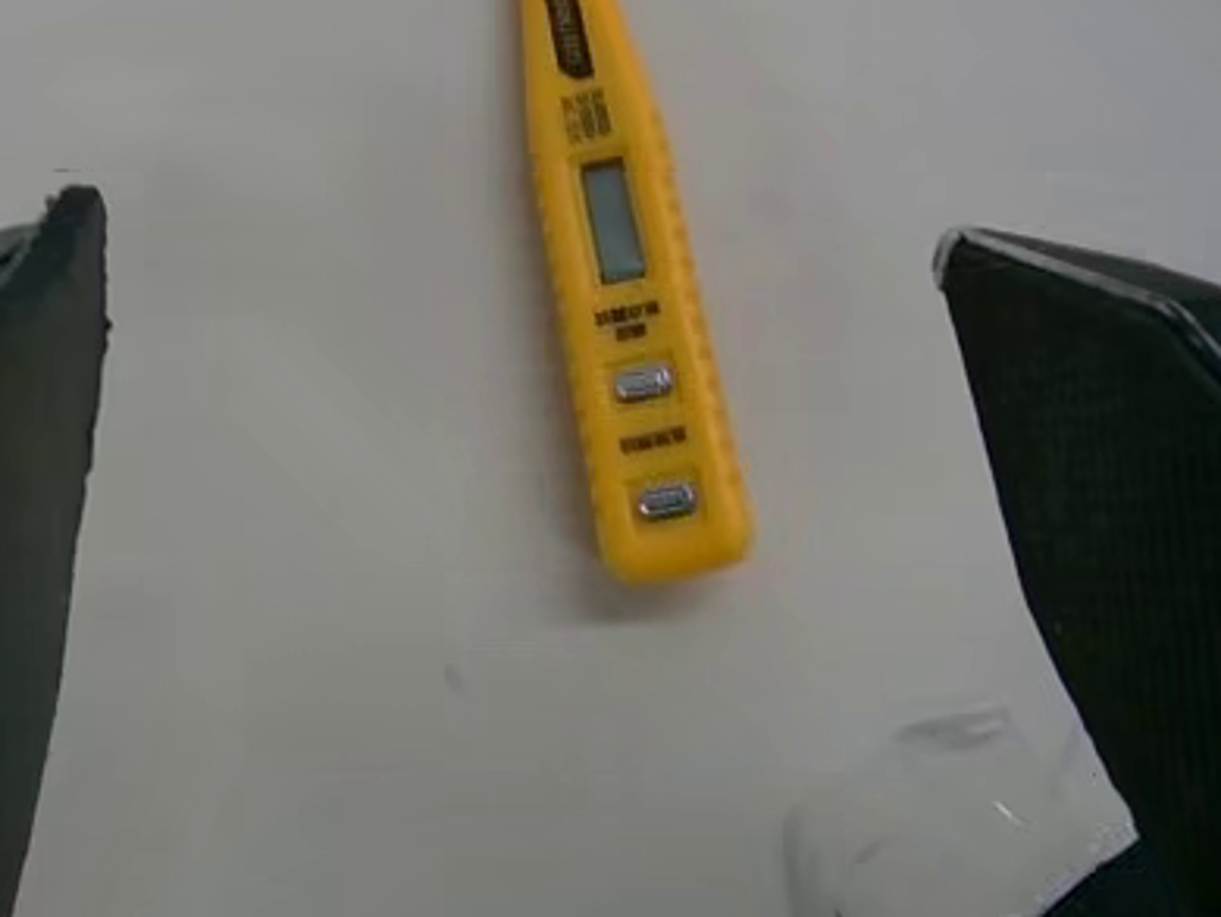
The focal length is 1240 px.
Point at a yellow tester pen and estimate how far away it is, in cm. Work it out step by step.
Position in the image: (608, 242)
Opposite edges: (532, 180), (667, 150)
Apparent span = √((667 - 532)² + (180 - 150)²) = 138 px
Real span ≈ 1.9 cm
Distance = focal length · real span / apparent span = 1240 · 1.9 / 138 = 17.1 cm
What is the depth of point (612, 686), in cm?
15.1
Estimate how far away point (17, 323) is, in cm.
7.6
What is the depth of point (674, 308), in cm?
16.2
